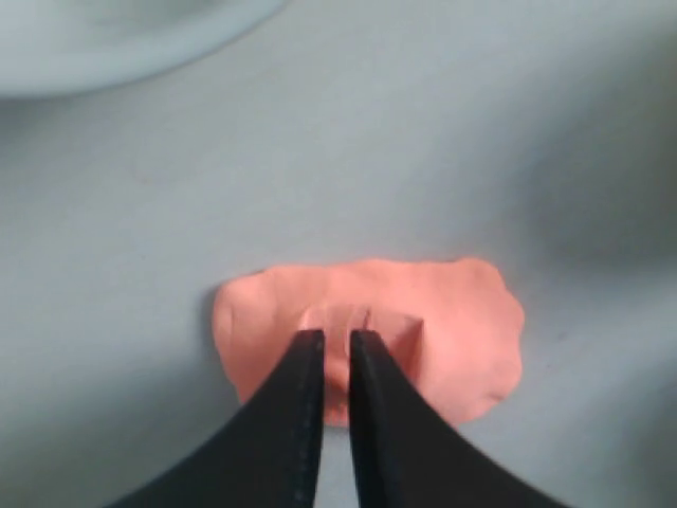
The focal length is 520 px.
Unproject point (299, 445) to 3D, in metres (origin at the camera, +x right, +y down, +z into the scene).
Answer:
(-0.006, 0.032, 0.079)

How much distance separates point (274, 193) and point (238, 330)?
1.38 inches

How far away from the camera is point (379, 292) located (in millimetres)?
126

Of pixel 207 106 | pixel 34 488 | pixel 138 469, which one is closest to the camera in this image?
pixel 138 469

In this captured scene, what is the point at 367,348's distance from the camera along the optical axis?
10.7 centimetres

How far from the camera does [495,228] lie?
0.132 m

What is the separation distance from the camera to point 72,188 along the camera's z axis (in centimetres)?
12.8

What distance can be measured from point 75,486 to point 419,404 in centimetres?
11.2

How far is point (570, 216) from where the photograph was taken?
0.432 feet

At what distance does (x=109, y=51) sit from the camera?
0.237 ft

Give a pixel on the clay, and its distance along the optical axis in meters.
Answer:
(455,329), 0.126 meters

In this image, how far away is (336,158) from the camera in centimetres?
12.8

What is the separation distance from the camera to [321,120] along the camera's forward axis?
0.126m

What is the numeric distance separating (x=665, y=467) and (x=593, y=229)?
7.3 cm

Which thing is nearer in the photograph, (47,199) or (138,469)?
(138,469)

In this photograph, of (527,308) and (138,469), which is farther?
(527,308)

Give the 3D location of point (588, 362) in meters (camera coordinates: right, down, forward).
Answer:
(0.067, 0.035, 0.140)

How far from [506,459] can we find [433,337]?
5.4cm
